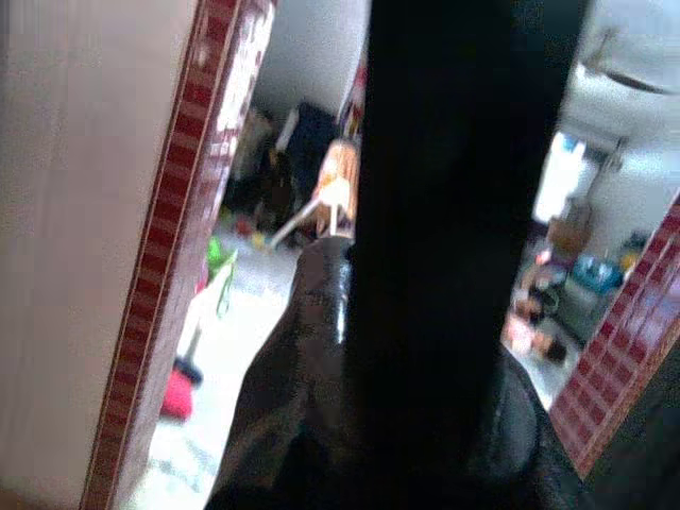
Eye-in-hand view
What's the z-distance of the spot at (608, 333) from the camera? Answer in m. approx. 0.869 m
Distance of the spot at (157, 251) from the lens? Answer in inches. approx. 28.8 in
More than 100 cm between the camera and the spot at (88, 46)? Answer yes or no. no
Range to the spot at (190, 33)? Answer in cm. approx. 62.5 cm
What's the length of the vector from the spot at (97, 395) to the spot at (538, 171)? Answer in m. approx. 0.969 m
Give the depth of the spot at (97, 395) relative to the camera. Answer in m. approx. 0.834 m
